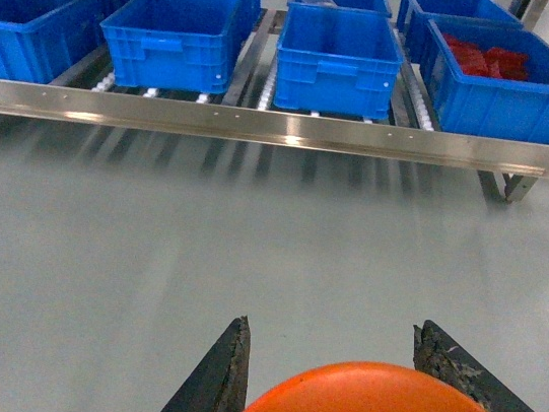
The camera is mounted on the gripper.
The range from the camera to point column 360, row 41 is 1.4 m.
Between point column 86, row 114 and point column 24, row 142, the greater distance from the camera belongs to point column 24, row 142.
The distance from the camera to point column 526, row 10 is 1.6 m.
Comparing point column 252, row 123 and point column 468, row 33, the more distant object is point column 468, row 33.
